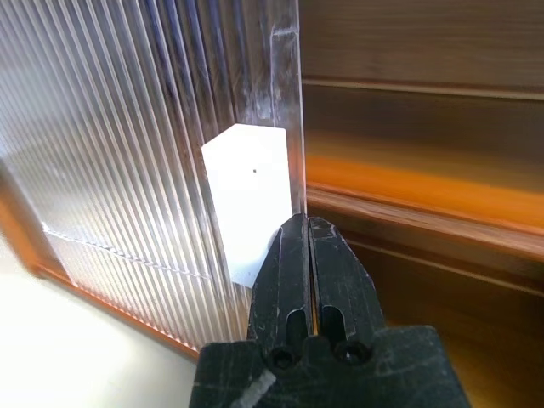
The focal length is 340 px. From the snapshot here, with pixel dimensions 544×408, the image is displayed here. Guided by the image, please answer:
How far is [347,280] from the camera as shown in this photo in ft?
0.255

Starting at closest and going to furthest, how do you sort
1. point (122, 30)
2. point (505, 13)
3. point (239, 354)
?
point (239, 354) → point (505, 13) → point (122, 30)

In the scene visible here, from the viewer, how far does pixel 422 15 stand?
0.103 m

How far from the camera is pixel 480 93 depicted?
4.23 inches

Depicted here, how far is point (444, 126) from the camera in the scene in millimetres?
117

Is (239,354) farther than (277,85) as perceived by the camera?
No

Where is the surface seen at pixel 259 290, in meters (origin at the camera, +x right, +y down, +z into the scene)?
(-0.002, 0.021, 0.078)

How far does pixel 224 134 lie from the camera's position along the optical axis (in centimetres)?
11.0

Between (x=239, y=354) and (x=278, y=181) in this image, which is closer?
(x=239, y=354)

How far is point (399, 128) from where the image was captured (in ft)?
0.406

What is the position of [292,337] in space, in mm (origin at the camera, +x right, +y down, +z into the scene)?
(5, 28, 67)

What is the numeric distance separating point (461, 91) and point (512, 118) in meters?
0.018

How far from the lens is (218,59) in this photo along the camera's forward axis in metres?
0.109

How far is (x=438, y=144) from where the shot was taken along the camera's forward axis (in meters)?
0.121

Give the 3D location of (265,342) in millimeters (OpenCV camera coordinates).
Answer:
(-1, 29, 67)

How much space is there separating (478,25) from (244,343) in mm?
110

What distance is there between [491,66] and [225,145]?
3.41 inches

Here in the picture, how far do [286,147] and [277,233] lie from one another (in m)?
0.032

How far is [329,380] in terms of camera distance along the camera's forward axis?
56mm

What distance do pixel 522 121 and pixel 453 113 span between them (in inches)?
0.79

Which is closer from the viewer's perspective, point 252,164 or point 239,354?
point 239,354

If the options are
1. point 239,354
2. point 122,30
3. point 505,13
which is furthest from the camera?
point 122,30

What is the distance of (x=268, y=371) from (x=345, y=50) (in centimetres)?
10.6
